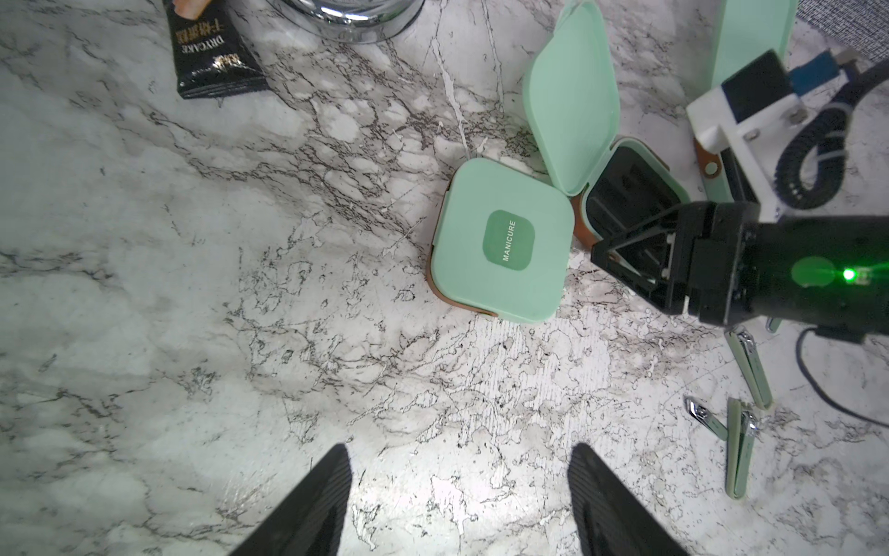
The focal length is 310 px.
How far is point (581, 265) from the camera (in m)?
0.278
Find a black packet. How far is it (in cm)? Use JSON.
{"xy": [211, 59], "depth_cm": 20.2}
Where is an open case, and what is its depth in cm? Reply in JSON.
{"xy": [626, 193], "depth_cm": 27.2}
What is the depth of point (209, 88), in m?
0.210
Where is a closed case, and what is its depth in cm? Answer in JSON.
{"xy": [501, 246], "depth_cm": 22.9}
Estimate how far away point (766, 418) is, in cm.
31.8
